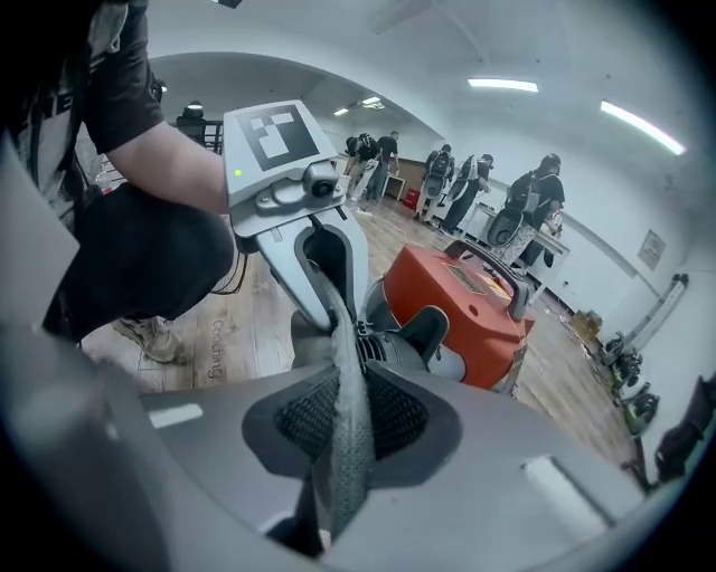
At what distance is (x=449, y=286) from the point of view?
7.26 inches

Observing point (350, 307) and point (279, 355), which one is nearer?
point (350, 307)

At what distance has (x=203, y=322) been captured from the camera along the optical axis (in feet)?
1.462

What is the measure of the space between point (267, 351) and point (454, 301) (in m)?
0.519

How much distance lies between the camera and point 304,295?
0.131 m

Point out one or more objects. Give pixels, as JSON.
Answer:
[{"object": "fabric", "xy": [347, 430]}]

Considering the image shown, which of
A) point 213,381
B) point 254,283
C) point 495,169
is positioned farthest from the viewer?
point 495,169

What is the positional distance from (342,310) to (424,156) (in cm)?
549.6

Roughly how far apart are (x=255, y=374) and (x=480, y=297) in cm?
54.2

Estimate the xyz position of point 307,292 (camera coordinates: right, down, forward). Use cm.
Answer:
(-4.2, 0.9, 13.2)

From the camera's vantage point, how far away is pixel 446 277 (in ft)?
0.656

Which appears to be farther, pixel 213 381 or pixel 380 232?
pixel 380 232

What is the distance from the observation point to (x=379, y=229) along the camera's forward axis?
1.785 meters

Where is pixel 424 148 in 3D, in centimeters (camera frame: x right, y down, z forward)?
(183.5, -373.4, 384.7)

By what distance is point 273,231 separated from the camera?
12.6 centimetres

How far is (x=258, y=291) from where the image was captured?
0.636 m

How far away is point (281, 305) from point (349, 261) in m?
0.559

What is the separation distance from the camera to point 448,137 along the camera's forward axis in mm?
3284
